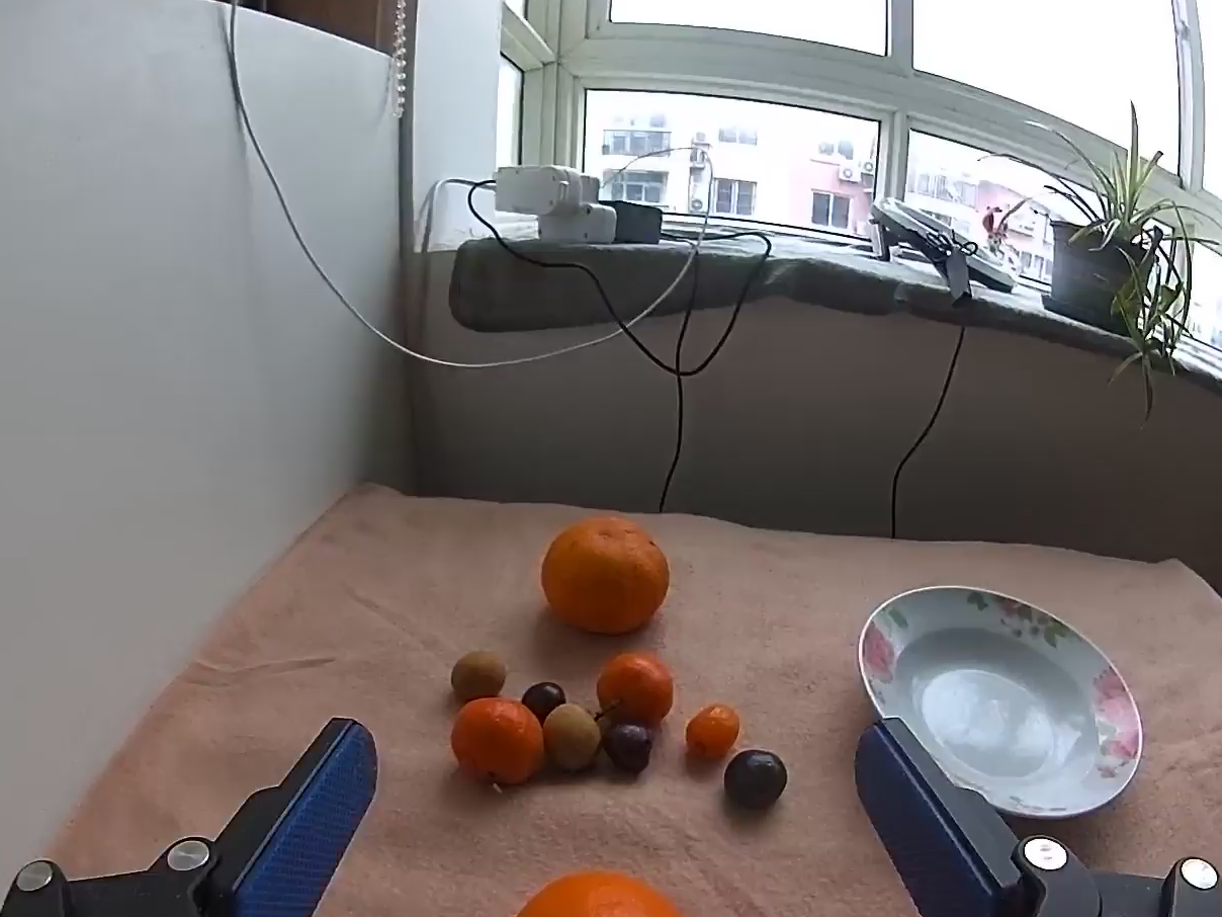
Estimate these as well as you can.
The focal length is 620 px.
the big orange near (607,573) how wide
Give it in cm. Just the number.
7.1
Next, the distance between the big orange near (607,573) and the floral plate near (1012,700). Give it in cm. Just the number.
24.7
